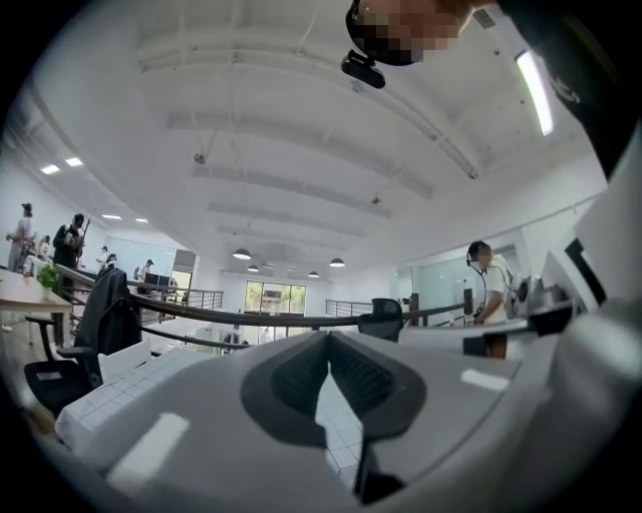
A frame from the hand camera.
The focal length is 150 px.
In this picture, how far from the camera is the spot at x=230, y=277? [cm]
581.2 cm.

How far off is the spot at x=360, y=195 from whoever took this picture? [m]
3.614 m.

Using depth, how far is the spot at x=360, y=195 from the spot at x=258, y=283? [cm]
531.5 cm.

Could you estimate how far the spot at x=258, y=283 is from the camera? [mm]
6223 mm.

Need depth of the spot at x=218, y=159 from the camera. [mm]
2380 mm.

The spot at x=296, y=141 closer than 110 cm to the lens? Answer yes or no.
No.

